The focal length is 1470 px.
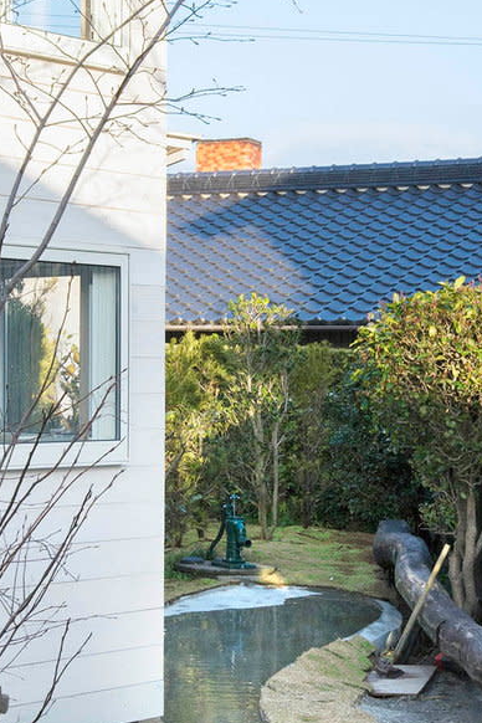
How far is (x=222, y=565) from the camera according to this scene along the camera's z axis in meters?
15.0

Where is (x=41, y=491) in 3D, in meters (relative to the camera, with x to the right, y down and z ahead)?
(-1.05, 0.68, 7.77)

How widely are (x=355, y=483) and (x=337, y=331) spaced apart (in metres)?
3.26

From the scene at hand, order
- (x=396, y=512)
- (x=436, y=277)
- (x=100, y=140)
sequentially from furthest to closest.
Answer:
1. (x=436, y=277)
2. (x=396, y=512)
3. (x=100, y=140)

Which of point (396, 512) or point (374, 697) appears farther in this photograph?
point (396, 512)

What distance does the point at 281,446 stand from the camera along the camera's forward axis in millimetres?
17255

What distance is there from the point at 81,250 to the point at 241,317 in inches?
359

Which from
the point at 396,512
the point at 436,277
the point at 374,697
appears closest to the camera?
the point at 374,697

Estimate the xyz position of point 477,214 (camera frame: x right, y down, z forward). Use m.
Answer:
(3.41, -2.12, 21.11)

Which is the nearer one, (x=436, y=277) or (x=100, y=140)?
(x=100, y=140)

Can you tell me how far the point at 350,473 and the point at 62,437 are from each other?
27.8ft

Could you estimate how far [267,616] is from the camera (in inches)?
501

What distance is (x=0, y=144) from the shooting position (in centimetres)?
764

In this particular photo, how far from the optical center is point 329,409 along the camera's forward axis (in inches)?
665

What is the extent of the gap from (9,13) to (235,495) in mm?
9251

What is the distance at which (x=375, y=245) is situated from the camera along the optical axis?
69.1 ft

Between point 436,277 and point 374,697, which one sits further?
point 436,277

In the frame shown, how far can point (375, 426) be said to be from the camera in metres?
13.5

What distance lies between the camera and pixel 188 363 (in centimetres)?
1685

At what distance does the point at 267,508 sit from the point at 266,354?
71.0 inches

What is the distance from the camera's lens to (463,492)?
12301 mm

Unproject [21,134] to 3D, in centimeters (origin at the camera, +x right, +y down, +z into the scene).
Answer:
(-112, -116, 769)

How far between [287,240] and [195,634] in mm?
11170
